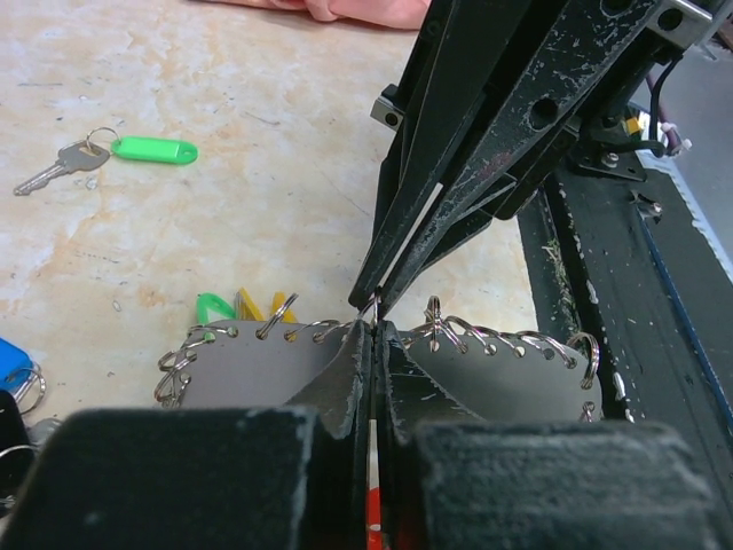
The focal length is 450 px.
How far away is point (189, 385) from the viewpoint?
0.490 ft

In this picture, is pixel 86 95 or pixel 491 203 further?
pixel 86 95

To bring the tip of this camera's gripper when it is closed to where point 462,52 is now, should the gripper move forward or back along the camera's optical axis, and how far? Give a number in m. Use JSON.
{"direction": "back", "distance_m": 0.019}

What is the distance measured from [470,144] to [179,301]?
0.156 metres

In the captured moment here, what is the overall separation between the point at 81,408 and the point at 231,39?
322 millimetres

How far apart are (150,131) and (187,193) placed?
0.204 feet

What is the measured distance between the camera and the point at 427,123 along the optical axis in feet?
0.446

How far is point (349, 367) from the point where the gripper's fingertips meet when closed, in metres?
0.047

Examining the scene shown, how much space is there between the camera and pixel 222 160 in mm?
284

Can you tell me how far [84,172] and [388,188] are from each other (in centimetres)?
18.9

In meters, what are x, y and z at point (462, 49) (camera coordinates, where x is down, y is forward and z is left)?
(-0.066, 0.130, -0.026)

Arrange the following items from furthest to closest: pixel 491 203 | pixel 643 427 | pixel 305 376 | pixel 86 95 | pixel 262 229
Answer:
pixel 86 95, pixel 262 229, pixel 491 203, pixel 305 376, pixel 643 427

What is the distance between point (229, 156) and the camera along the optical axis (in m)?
0.287

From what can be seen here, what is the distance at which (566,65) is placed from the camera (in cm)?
12.6

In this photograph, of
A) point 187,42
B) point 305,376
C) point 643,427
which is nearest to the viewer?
point 643,427

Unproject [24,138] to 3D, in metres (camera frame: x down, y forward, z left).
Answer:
(-0.080, 0.259, 0.203)

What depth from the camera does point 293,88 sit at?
1.153 ft

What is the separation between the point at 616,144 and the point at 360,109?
214 millimetres

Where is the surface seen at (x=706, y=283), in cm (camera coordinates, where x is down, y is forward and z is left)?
(0.6, 31.0, -23.3)

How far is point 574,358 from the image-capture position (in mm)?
162

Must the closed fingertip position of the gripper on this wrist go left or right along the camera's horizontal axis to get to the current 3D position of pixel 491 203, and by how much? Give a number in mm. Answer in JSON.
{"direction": "right", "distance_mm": 48}

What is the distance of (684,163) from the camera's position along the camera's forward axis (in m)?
0.409

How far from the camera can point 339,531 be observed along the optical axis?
6.0cm

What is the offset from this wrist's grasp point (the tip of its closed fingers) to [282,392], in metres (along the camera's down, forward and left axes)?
(0.020, 0.001, 0.031)

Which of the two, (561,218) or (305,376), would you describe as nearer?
(305,376)

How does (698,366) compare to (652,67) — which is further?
(652,67)

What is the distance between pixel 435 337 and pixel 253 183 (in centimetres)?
17.2
